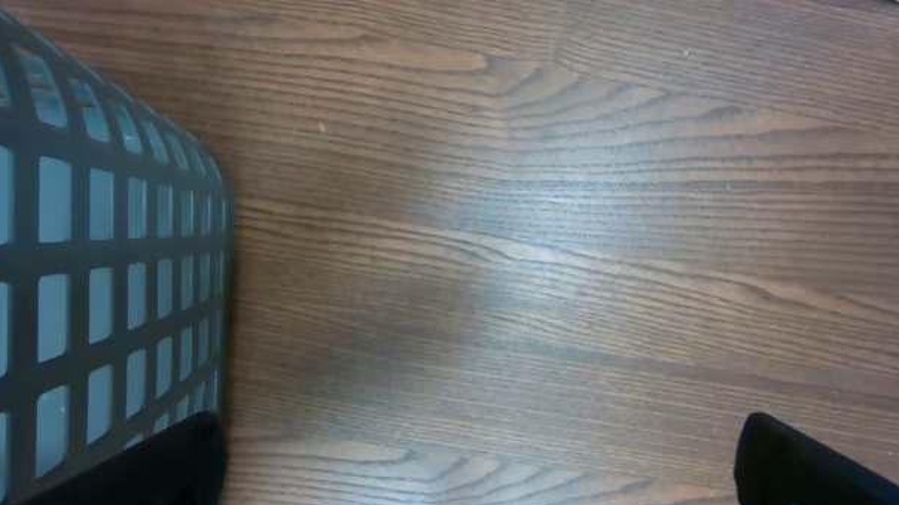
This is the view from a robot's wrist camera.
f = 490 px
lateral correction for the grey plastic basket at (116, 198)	left
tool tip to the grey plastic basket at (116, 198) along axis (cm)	10.0
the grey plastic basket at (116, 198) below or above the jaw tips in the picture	above
